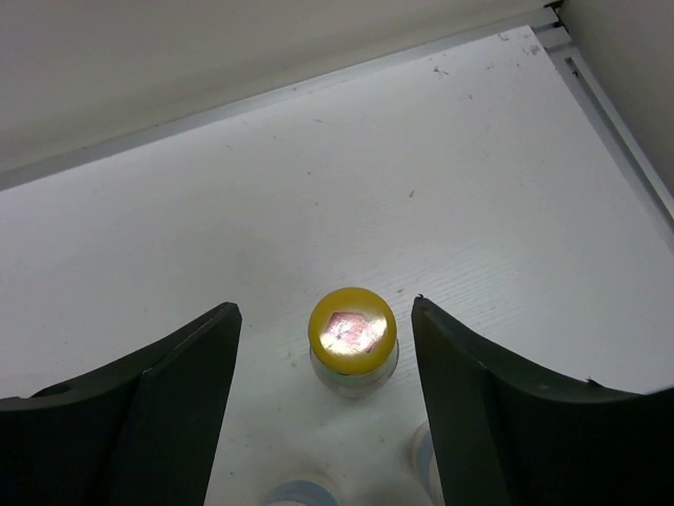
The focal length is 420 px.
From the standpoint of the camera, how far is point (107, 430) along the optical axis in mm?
65

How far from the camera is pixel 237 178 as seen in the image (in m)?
0.390

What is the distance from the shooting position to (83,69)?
33.8 centimetres

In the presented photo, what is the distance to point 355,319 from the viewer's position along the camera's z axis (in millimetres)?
153

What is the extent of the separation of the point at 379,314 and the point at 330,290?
20.1 cm

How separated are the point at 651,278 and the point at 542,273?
0.296 ft

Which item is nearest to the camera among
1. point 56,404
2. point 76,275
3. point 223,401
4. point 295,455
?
point 56,404

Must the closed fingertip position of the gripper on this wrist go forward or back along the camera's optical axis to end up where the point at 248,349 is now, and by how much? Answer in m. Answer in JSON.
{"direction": "forward", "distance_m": 0.192}

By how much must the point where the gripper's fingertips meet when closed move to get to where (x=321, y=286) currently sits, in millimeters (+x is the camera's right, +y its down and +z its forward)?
(-10, 6, 206)

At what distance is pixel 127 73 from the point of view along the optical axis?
356mm

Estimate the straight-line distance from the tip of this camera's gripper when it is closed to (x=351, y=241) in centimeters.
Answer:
22.0

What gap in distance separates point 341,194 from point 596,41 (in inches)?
12.21

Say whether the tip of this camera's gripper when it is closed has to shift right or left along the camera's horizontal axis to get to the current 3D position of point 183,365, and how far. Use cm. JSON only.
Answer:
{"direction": "left", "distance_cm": 3.1}

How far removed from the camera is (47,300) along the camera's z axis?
360 millimetres

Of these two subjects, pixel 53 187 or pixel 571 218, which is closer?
pixel 571 218

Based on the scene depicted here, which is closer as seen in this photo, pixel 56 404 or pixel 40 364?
pixel 56 404

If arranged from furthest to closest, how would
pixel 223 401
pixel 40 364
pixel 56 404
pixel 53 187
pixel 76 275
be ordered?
pixel 53 187 → pixel 76 275 → pixel 40 364 → pixel 223 401 → pixel 56 404

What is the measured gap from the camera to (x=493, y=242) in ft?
1.183

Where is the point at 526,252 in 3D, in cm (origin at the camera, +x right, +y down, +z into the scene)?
(16.2, -0.4, 35.7)

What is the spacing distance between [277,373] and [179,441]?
0.812ft

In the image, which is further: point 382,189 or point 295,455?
point 382,189

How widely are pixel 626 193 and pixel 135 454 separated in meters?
0.429

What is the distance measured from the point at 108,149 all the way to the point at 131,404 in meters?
0.407

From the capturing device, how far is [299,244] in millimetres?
367

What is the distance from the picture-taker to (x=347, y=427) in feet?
1.049

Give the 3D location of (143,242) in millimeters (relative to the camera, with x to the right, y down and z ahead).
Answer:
(-177, -13, 373)

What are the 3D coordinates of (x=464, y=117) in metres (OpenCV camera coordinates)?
(0.122, -0.135, 0.401)
